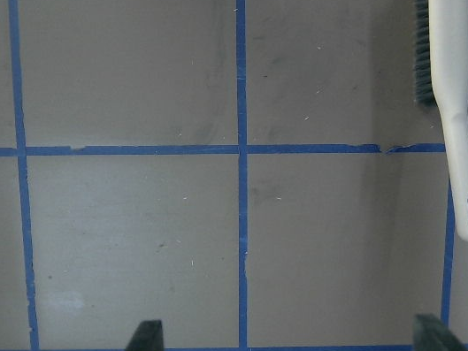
1. Give the up/down error between the gripper's forward axis and the brush located at (442, 60), measured in the wrist camera view. Roughly is fine.
Up 6 in
2. How far forward of the tool tip is the brush located at (442, 60), along the tool axis? Roughly is fine.
Approx. 10 in
3. what sideways move puts the gripper in line with the brush located at (442, 60)? Roughly is fine.
Right 6 in
